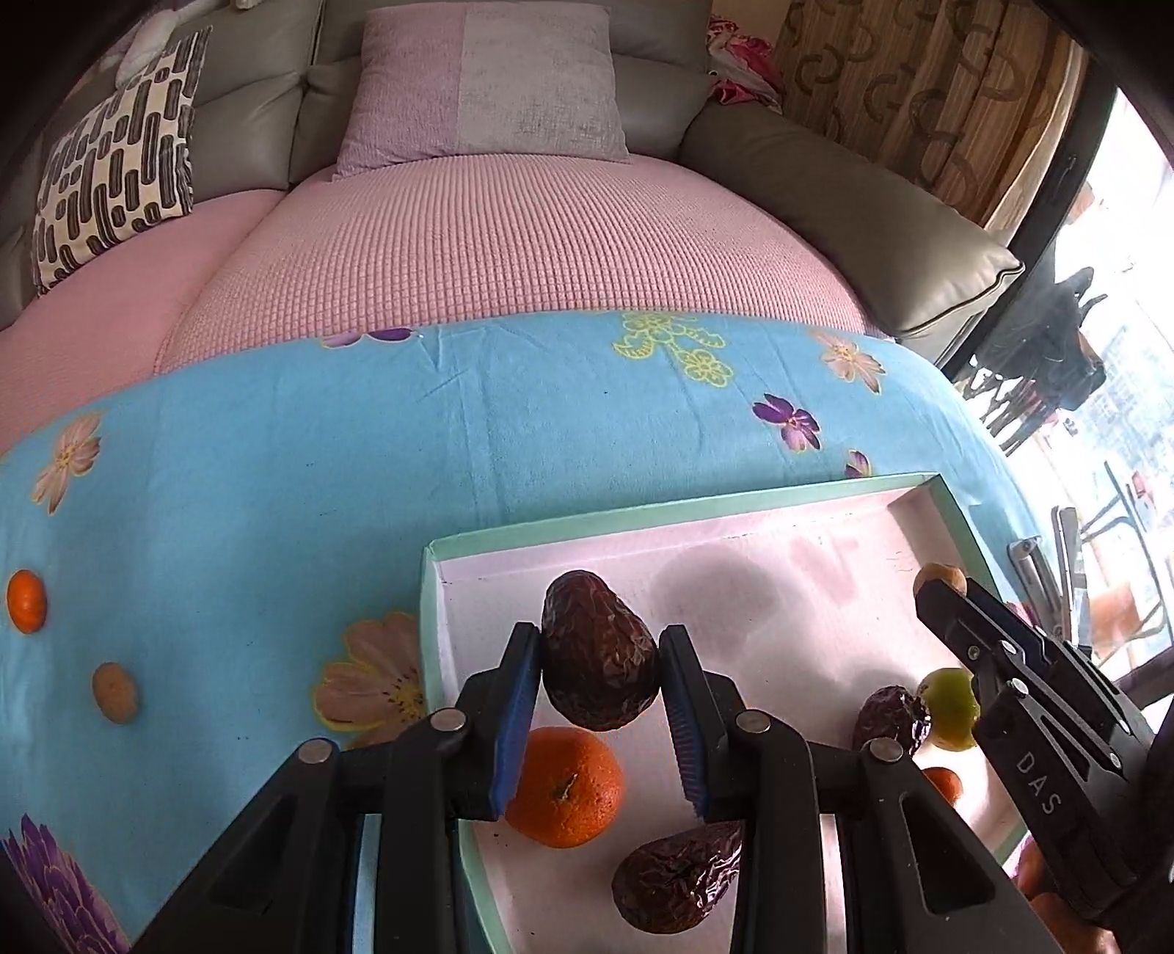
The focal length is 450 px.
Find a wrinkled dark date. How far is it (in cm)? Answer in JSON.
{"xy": [599, 649], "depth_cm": 10.5}
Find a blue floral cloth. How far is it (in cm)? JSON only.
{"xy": [293, 456], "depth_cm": 17.8}
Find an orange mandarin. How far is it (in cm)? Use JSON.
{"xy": [565, 786], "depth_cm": 10.7}
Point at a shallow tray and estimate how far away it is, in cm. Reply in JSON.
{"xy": [660, 514], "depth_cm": 16.9}
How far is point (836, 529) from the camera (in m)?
0.216
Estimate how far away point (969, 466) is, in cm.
28.5
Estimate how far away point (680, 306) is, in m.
0.323
